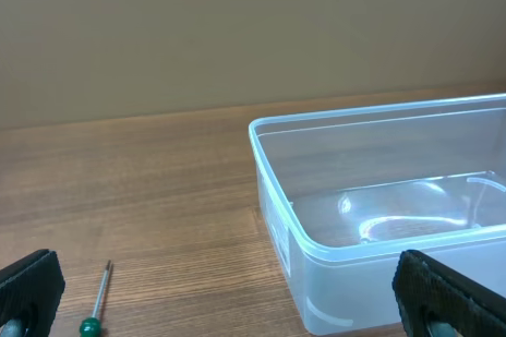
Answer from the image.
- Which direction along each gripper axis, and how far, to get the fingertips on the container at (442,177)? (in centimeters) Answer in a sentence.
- Measured from the fingertips in the tool frame, the container at (442,177) lies 24.1 centimeters to the right, 14.1 centimeters down and 27.2 centimeters forward.
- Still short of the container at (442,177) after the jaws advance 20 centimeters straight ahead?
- yes
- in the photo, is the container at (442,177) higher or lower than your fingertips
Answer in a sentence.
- In the photo, the container at (442,177) appears higher than the fingertips.
